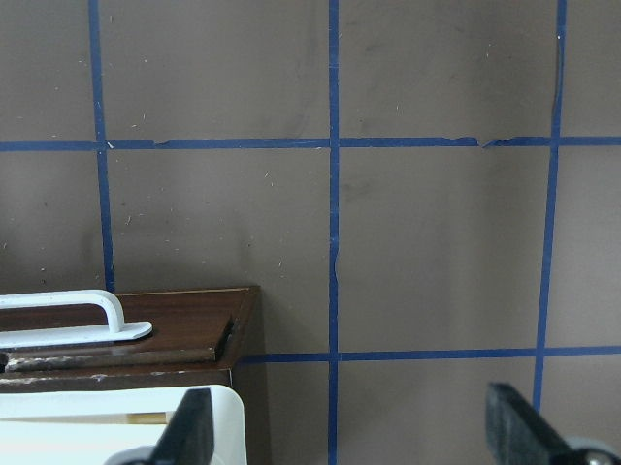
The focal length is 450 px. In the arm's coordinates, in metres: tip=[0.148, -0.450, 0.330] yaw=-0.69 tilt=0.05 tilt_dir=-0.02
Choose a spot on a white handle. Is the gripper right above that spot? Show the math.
White handle: pixel (100, 297)
Going straight down, the gripper lands at: (315, 263)
Error right in the image ≈ -0.167 m
Error up in the image ≈ 0.000 m
Image right, in the arm's axes = (cos(yaw), sin(yaw)) = (cos(-0.69), sin(-0.69)) = (0.771, -0.637)
Image up, in the arm's axes = (-sin(yaw), cos(yaw)) = (0.637, 0.771)
Move = error right · image right + error up · image up = -0.167 · (0.771, -0.637) + 0.000 · (0.637, 0.771) = (-0.129, 0.106) m
New position = tip + move = (0.148, -0.450) + (-0.129, 0.106) = (0.019, -0.344) m
Distance to move = √((-0.129)² + 0.106²) = 0.167 m
Lined up (within 0.02 m)? 0.167 ≥ 0.02, so no
